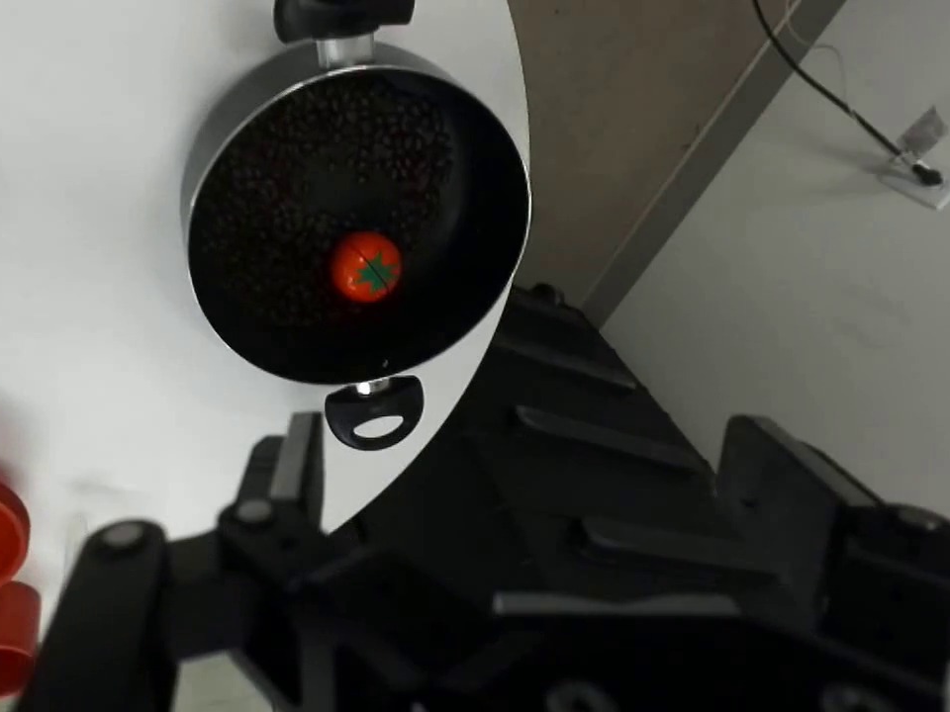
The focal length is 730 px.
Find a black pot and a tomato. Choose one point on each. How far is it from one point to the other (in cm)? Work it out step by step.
Black pot: at (348, 100), depth ≈ 53.8 cm
Tomato: at (366, 260), depth ≈ 58.9 cm
Offset across the image ≈ 11.3 cm
Depth offset = 58.9 - 53.8 = 5.1 cm
Straight-line distance = √(offset across the image² + depth offset²) = √(11.3² + 5.1²) = 12.4 cm
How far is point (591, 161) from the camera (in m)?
1.513
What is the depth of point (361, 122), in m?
0.551
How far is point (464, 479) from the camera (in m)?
1.002
